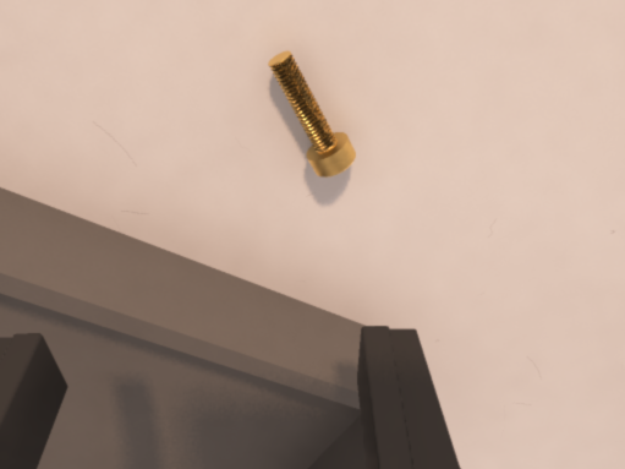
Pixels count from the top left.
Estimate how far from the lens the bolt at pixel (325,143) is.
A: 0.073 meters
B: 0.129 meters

B

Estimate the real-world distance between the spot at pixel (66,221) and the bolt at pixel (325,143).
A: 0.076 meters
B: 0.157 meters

A

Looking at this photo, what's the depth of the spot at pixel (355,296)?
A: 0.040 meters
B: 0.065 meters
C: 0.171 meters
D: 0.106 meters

C

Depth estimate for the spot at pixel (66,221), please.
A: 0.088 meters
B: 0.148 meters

B

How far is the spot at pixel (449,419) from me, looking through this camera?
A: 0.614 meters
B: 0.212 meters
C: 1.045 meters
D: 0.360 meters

B

